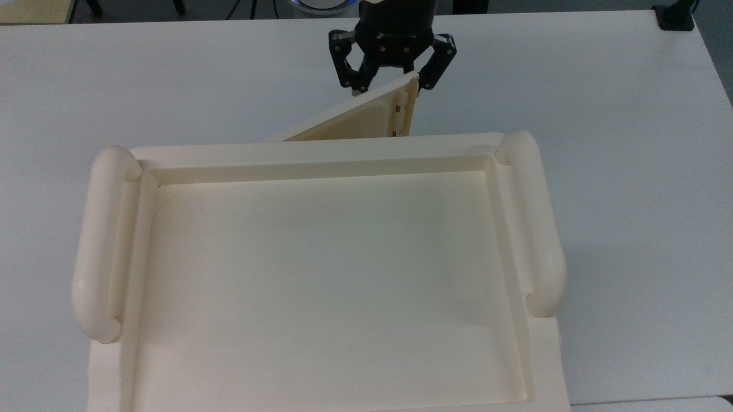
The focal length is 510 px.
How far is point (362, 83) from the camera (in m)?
0.576
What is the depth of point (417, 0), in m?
0.478
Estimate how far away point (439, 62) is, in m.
0.561
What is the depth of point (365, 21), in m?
0.513
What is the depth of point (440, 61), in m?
0.560
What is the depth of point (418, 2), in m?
0.480
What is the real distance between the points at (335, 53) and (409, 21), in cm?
9.1
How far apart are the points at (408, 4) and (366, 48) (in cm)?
7.8
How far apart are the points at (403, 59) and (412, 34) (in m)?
0.045
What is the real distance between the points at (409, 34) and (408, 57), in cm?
4.2
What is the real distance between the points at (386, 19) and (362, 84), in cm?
9.9
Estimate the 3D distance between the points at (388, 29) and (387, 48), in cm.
3.7
